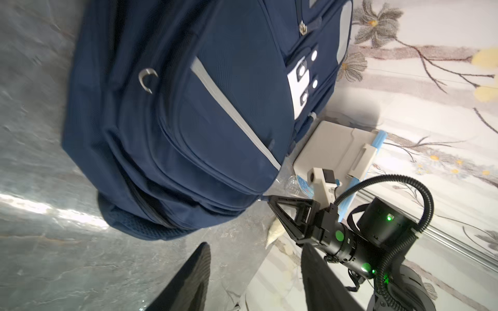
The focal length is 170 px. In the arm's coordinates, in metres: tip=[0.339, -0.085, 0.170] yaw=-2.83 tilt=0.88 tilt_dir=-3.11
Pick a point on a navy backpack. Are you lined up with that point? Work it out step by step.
Navy backpack: at (201, 83)
Going straight down, the gripper lands at: (157, 163)
Offset right in the image ≈ 0.049 m
Offset up in the image ≈ 0.052 m
Image right, in the arm's axes = (cos(yaw), sin(yaw)) = (cos(-2.83), sin(-2.83)) = (-0.952, -0.307)
Image up, in the arm's axes = (-sin(yaw), cos(yaw)) = (0.307, -0.952)
Move = offset right × image right + offset up × image up = 0.049 × (-0.952, -0.307) + 0.052 × (0.307, -0.952) = (-0.031, -0.065) m
Goal = tip + move = (0.339, -0.085) + (-0.031, -0.065) = (0.308, -0.150) m
Distance to move = √((-0.031)² + (-0.065)²) = 0.072 m
Lined up (within 0.02 m)? 0.072 ≥ 0.02, so no
